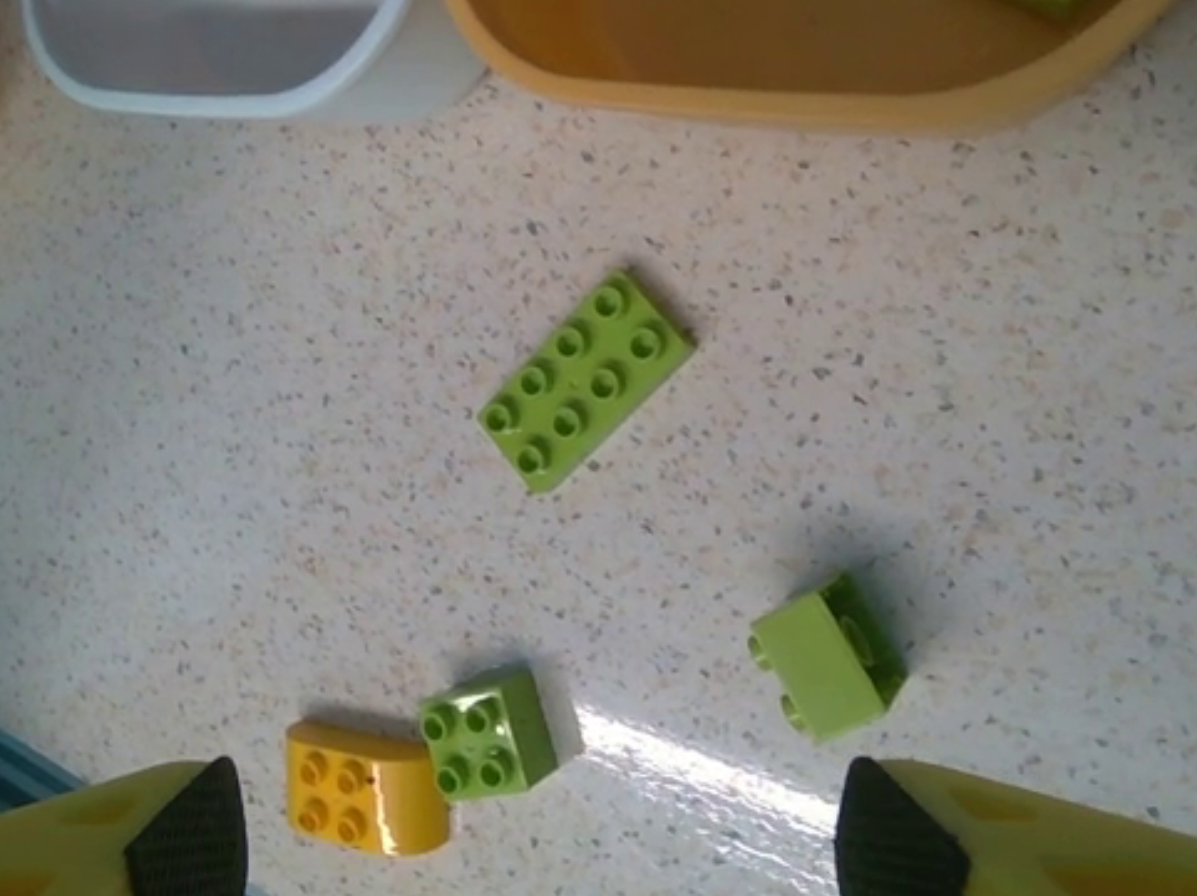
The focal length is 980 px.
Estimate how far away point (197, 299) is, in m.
0.367
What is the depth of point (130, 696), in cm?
39.5
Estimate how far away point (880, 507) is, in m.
0.248
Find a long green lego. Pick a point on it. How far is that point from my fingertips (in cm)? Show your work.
Where the fingertips would meet: pixel (539, 807), depth ~ 9.3 cm
Long green lego: pixel (617, 348), depth ~ 27.2 cm
Forward = object depth - fingertip depth = 27.2 - 9.3 = 17.9 cm
Right of the fingertips ~ 2.4 cm
Down from the fingertips ~ -6.2 cm
Distance = sqrt(forward**2 + right**2 + down**2) = sqrt(17.9**2 + 2.4**2 + (-6.2)**2) = 19.1 cm
